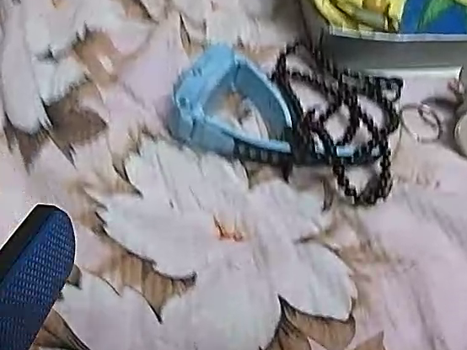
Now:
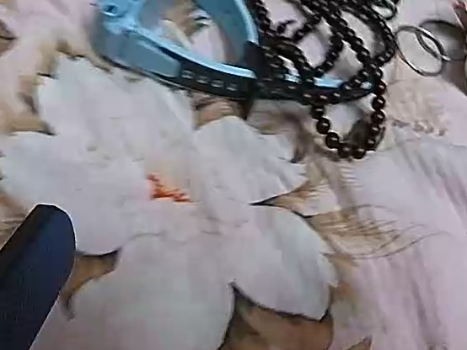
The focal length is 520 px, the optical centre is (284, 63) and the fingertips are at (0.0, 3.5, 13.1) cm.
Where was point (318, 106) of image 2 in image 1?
[339, 169]
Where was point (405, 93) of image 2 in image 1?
[408, 157]
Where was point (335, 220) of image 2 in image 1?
[355, 250]
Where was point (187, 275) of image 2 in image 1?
[246, 291]
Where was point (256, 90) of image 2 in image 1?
[293, 159]
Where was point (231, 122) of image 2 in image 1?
[275, 183]
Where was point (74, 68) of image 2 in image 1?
[154, 146]
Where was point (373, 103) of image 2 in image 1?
[381, 165]
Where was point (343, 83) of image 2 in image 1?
[357, 151]
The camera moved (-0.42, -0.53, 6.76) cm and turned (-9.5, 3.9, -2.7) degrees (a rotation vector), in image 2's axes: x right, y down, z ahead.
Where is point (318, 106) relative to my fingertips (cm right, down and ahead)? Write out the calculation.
In image 1: (339, 169)
Lens distortion: too large to triangulate
Estimated depth ≈ 19.1 cm
Right of the camera = (x − centre x) × depth / focal length = (318 − 284) × 19.1 / 520 = 1.2 cm
Down from the camera = (y − centre y) × depth / focal length = (106 − 63) × 19.1 / 520 = 1.6 cm
Offset = (right, down, depth) − fingertips = (1.2, 1.6, 19.1) − (0.0, 3.5, 13.1) = (1.2, -1.9, 6.0) cm
Between the fingers? no
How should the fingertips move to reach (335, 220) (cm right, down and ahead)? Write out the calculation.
In image 1: (355, 250)
Lens distortion: too large to triangulate
Estimated depth ≈ 17.4 cm
Right of the camera ≈ 1.8 cm
Down from the camera ≈ 5.4 cm
Offset = (right, down, depth) − fingertips = (1.8, 5.4, 17.4) − (0.0, 3.5, 13.1) = (1.8, 1.9, 4.3) cm
Between the fingers? no
